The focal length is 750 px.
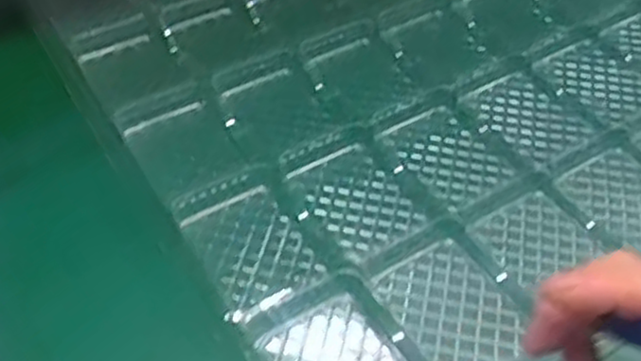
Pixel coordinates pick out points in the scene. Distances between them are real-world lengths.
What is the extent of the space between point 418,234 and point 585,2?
263 millimetres

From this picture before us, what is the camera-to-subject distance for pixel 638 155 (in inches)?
18.89

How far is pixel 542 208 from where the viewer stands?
46.3 centimetres

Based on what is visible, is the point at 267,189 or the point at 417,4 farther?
the point at 417,4

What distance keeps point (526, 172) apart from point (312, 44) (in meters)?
0.195

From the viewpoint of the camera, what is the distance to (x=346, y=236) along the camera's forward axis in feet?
1.498

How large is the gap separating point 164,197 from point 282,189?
7.3cm

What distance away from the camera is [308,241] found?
1.495 ft

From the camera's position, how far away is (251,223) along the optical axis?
1.529ft

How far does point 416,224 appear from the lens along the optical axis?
18.11 inches

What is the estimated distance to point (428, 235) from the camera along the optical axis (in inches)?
17.96

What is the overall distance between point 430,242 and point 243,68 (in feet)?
0.655

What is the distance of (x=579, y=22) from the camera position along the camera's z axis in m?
0.565

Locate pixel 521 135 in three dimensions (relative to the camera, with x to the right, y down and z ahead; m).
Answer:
(0.137, -0.031, 0.506)

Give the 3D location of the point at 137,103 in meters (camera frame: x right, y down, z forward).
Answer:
(-0.128, -0.054, 0.531)

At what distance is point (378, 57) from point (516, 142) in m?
0.128

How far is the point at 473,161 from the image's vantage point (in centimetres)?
49.1

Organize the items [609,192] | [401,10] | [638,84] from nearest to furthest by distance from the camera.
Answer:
[609,192], [638,84], [401,10]

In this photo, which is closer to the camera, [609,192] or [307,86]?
[609,192]

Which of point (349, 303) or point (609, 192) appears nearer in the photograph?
point (349, 303)

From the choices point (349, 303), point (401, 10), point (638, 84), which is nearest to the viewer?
point (349, 303)

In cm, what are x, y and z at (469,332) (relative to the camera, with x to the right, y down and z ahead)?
(8.1, 8.2, 41.4)

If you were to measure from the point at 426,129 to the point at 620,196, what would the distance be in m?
0.131
